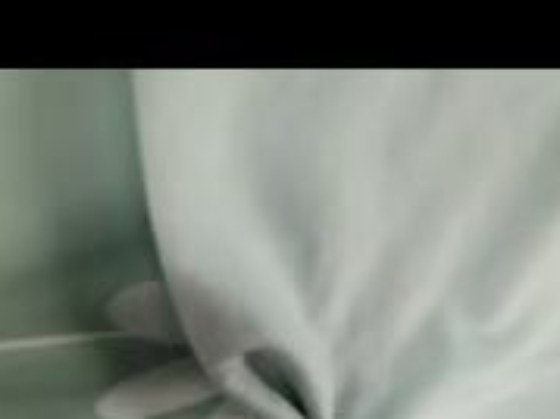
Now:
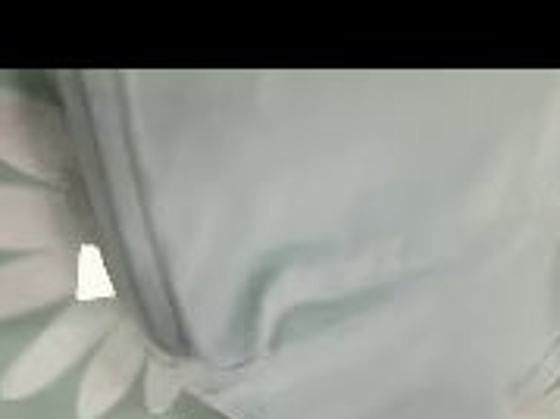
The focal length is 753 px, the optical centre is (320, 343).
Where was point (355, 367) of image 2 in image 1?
out of view
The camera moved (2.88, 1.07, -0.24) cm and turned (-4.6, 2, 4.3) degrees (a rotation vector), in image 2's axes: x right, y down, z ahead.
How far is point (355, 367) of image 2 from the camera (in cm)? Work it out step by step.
In image 1: out of view, so can't triangulate
Depth ≈ 25.7 cm
